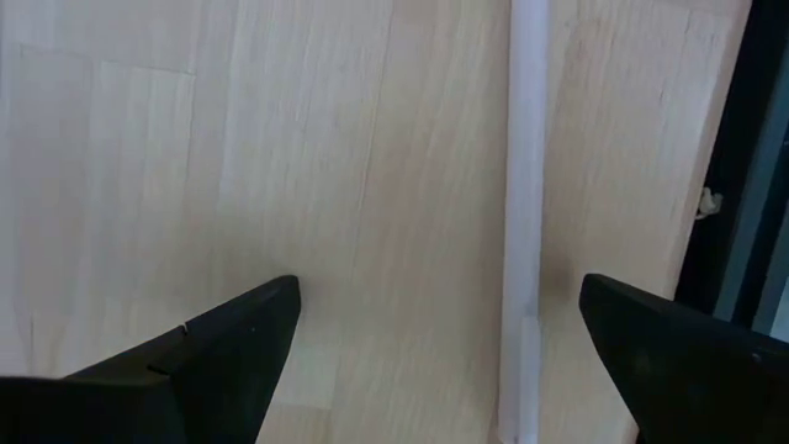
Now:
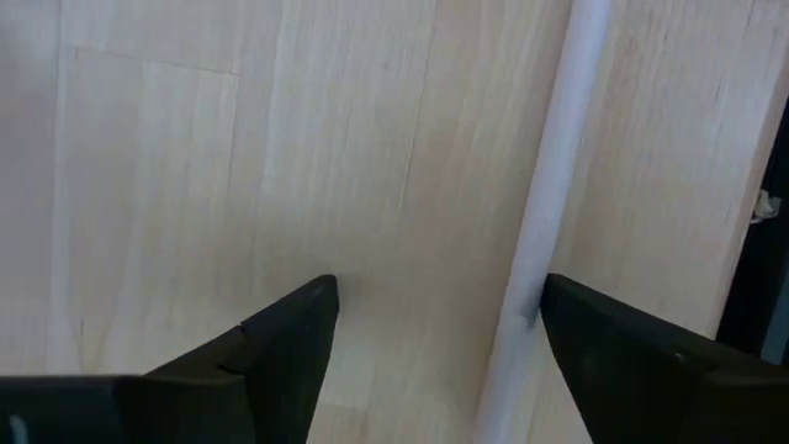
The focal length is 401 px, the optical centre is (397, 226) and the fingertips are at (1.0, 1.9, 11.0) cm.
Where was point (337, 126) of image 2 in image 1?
[295, 126]
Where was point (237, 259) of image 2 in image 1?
[196, 261]
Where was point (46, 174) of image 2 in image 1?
out of view
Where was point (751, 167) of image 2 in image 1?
[693, 168]
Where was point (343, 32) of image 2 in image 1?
[299, 34]
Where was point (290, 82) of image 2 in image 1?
[246, 82]
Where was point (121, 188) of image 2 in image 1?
[73, 187]
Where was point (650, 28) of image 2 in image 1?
[598, 34]
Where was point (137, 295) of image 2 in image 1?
[91, 296]
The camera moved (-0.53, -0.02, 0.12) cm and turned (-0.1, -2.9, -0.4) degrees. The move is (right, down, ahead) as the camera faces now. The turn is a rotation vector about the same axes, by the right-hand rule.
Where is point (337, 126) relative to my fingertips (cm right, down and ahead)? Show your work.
Match in image 1: (295, 126)
Lens distortion: small
With the camera's turn undone = (295, 126) rotated by (0.1, 2.9, 0.4) degrees = (317, 126)
Shift in x = 317 - 337 = -20 px
Pixels from centre = 317 - 397 = -80 px
Depth = (focal length * move right - pixels from centre * move ahead) / shift = (401 * (-0.53) - (-80) * 0.12) / (-20) = (-212.53 - (-9.6)) / (-20) = -202.93 / (-20) = 10.1 cm
Right of the camera = (x - centre x) * depth / focal length = (337 - 397) * 10.1 / 401 = -1.5 cm
Down from the camera = (y - centre y) * depth / focal length = (126 - 226) * 10.1 / 401 = -2.5 cm
From the fingertips = (right, down, depth) - fingertips = (-1.5, -2.5, 10.1) - (1.0, 1.9, 11.0) = (-2.5, -4.4, -0.9) cm
If I closed now, would that point be between the fingertips? no
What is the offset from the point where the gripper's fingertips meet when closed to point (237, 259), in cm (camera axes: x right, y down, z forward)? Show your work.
Match in image 1: (196, 261)
Lens distortion: small
With the camera's turn undone = (196, 261) rotated by (0.1, 2.9, 0.4) degrees = (221, 258)
Shift in x = 221 - 237 = -16 px
Pixels from centre = 221 - 397 = -176 px
Depth = (focal length * move right - pixels from centre * move ahead) / shift = (401 * (-0.53) - (-176) * 0.12) / (-16) = (-212.53 - (-21.12)) / (-16) = -191.41 / (-16) = 12.0 cm
Right of the camera = (x - centre x) * depth / focal length = (237 - 397) * 12.0 / 401 = -4.8 cm
Down from the camera = (y - centre y) * depth / focal length = (259 - 226) * 12.0 / 401 = 1.0 cm
From the fingertips = (right, down, depth) - fingertips = (-4.8, 1.0, 12.0) - (1.0, 1.9, 11.0) = (-5.8, -0.9, 1.0) cm
If I closed now, would that point be between the fingertips? no
